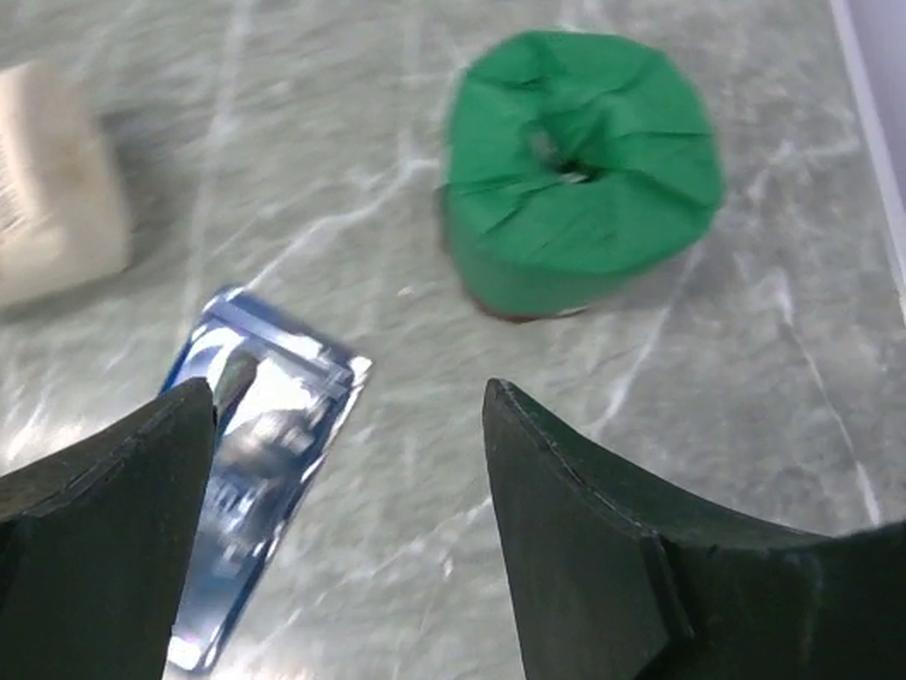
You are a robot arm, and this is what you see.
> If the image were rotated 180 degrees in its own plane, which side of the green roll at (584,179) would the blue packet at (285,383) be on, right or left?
right
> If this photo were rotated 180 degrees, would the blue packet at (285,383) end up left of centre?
no
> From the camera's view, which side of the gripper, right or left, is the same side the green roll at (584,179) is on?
right
